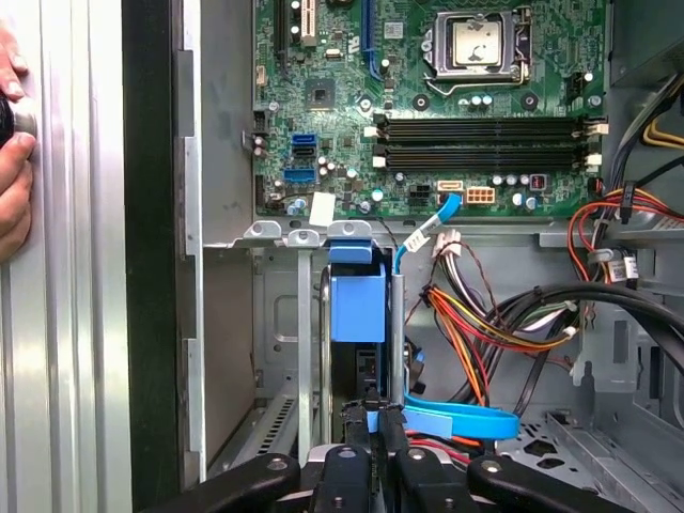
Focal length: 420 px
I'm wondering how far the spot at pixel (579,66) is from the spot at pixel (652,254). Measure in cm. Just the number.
14.3

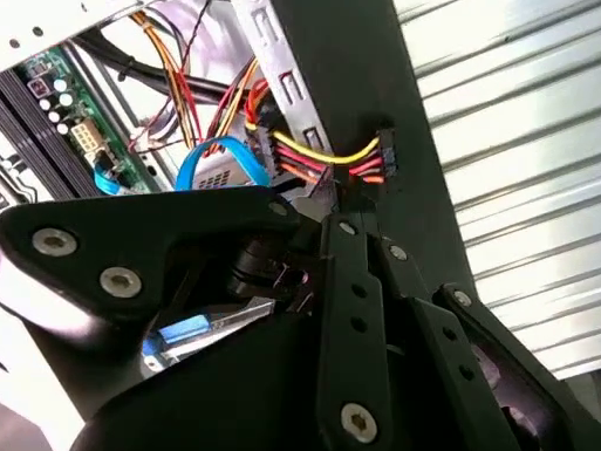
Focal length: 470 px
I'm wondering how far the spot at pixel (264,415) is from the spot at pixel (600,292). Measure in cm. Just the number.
47.2

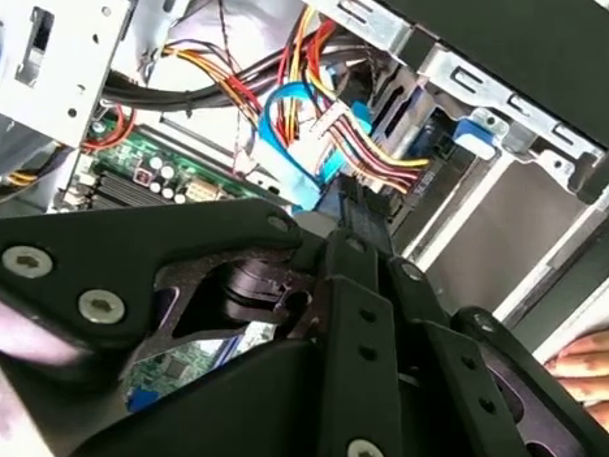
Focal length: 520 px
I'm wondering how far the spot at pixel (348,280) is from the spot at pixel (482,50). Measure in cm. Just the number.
11.8

